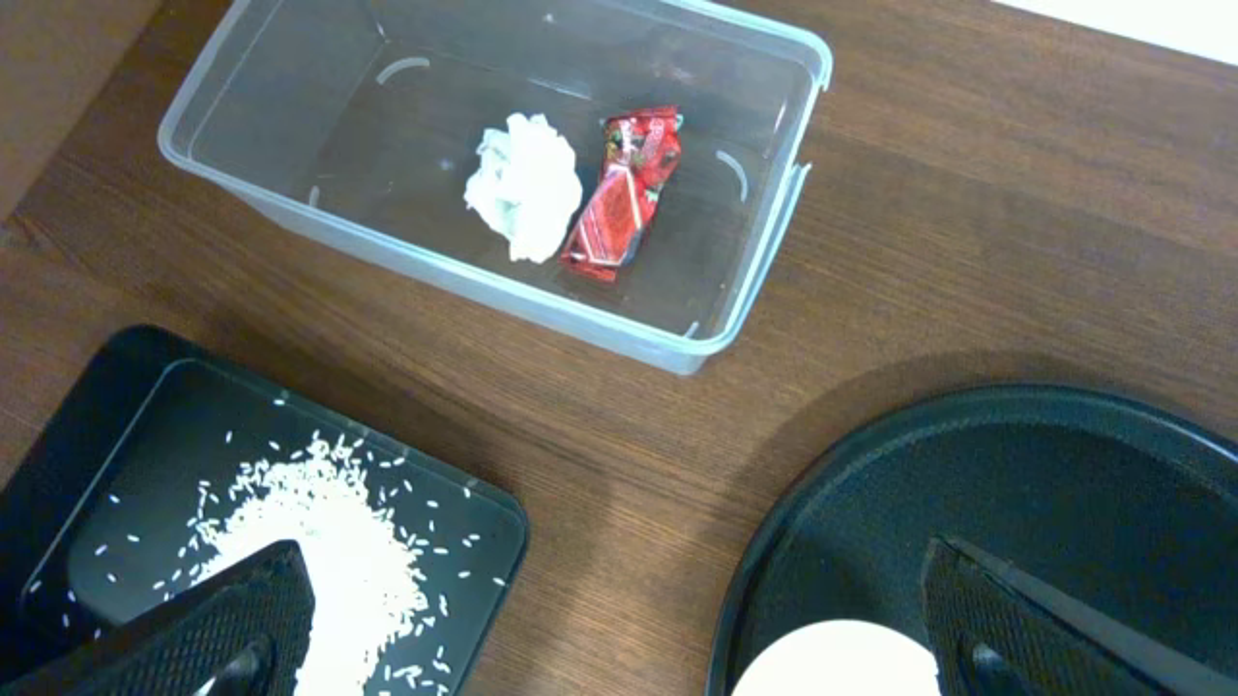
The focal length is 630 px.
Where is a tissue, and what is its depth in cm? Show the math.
Location: (523, 192)
Edge pixels: (485, 221), (571, 150)
Size in the image = √((571 - 485)² + (221 - 150)²) = 112 px
Real size ≈ 6.8 cm
Depth = focal length × real size / size in the image = 630 × 6.8 / 112 = 38.2 cm
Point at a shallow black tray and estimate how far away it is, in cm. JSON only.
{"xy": [1051, 472], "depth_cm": 35.3}
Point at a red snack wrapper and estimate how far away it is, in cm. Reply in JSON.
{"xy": [643, 132], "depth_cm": 39.6}
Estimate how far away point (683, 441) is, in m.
0.369
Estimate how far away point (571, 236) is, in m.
0.383
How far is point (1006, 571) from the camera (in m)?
0.079
